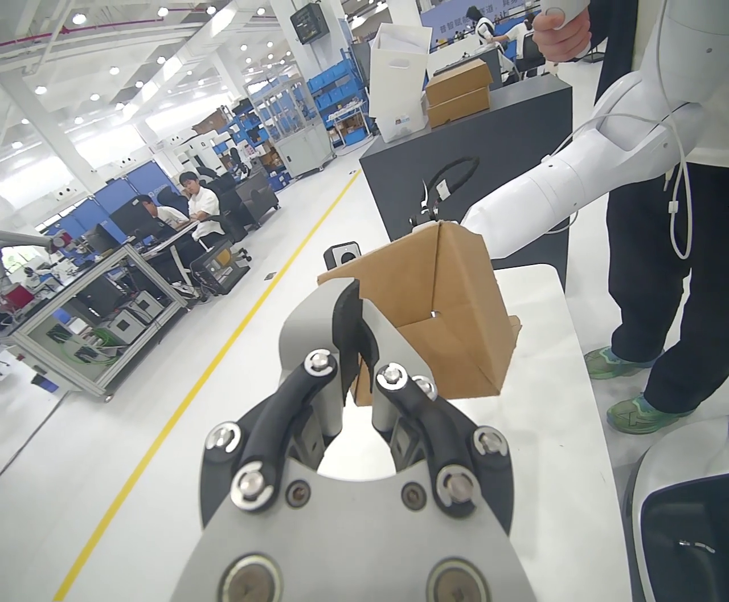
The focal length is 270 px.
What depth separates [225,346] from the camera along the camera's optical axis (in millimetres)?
2194

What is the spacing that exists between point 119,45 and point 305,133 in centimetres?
333.8

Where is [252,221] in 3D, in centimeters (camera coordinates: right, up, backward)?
(-164.5, 131.7, -427.7)

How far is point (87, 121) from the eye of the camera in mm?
4917

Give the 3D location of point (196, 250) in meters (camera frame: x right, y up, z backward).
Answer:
(-1.799, 0.609, -3.017)

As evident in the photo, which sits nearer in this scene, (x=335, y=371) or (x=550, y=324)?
(x=335, y=371)

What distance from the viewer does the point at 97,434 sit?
2.041 m

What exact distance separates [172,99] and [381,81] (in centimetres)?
731.2

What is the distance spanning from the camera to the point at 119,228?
2.600 m

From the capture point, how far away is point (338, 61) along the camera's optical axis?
556.8cm

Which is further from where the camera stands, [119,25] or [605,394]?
[119,25]

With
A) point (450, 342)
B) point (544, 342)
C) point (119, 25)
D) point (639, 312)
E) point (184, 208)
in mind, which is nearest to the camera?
point (450, 342)

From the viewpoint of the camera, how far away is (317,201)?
4179 mm

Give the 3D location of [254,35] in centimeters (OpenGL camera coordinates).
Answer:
(-223.1, 590.7, -556.2)

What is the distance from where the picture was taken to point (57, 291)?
7.123 feet

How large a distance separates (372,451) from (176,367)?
7.921ft

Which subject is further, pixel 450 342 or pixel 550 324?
pixel 550 324

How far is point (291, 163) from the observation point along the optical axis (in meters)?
5.653

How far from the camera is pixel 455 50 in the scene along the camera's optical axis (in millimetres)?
3855

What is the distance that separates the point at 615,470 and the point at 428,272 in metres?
1.154

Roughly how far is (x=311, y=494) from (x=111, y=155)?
783.1cm

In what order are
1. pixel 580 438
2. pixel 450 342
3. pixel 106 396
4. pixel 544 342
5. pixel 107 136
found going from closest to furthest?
pixel 450 342 → pixel 580 438 → pixel 544 342 → pixel 106 396 → pixel 107 136

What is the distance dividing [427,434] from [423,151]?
1.150m
